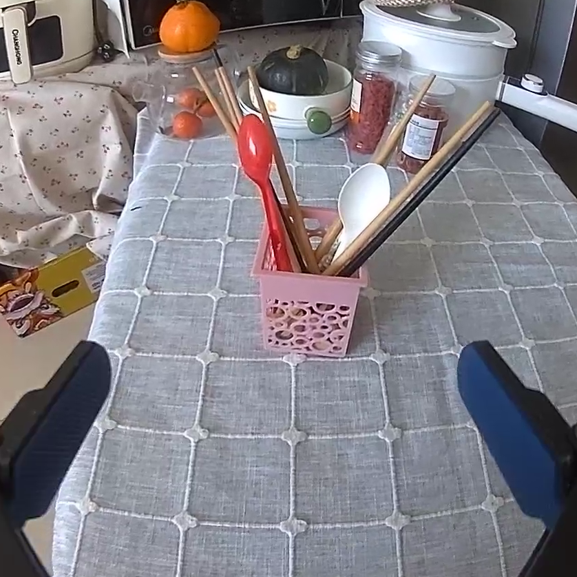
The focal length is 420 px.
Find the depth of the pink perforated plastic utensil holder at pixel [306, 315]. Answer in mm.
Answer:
303 mm
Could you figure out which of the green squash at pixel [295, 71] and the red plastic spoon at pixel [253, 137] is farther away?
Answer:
the green squash
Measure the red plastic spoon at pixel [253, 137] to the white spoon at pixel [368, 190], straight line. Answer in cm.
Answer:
8.5 cm
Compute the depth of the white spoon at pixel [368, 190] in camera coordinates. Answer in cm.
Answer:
28.5 cm
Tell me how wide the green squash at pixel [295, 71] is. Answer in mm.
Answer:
98 mm
